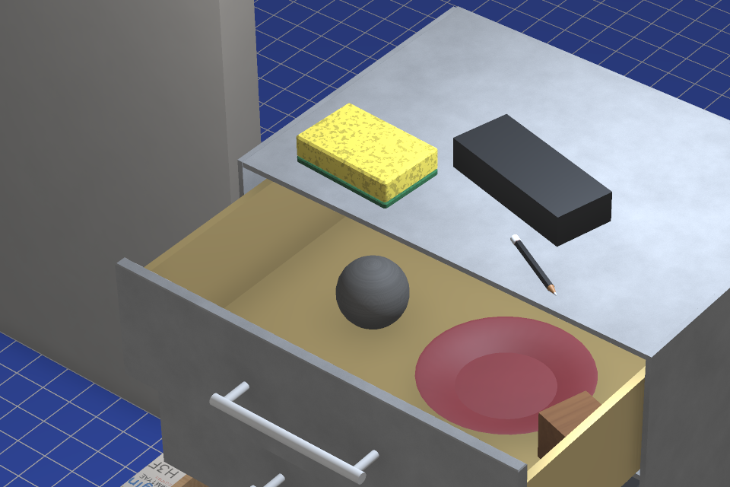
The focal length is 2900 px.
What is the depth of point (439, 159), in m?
2.607
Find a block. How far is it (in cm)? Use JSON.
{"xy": [532, 179], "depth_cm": 252.6}
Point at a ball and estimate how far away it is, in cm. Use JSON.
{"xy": [372, 292], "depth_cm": 258.0}
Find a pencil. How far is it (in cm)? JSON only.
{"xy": [533, 263], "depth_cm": 247.3}
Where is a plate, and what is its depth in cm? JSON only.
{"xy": [503, 373], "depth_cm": 256.6}
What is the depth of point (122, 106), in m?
4.070
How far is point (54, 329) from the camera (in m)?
4.473
